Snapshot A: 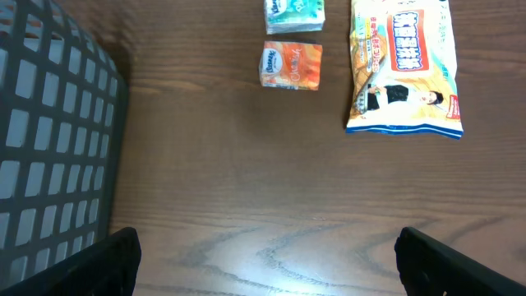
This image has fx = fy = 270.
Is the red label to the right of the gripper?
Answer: Yes
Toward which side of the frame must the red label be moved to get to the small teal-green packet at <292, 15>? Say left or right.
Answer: Left
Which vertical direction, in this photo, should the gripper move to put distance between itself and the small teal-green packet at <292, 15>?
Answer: Down
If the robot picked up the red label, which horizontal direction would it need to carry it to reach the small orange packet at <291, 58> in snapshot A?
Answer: Left
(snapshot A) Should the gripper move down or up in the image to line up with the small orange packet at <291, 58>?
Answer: Up
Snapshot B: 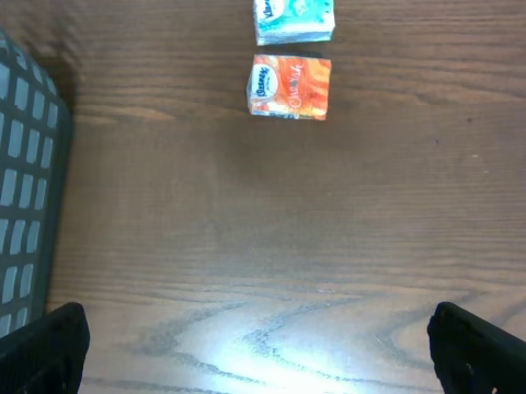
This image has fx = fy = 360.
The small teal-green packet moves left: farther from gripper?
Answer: No
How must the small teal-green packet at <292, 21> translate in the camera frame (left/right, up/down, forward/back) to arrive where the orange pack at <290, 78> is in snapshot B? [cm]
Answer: Left by 0 cm, down by 6 cm and back by 0 cm
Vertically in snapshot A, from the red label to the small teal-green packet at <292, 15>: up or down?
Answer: Up
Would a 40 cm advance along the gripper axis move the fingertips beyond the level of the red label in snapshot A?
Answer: Yes
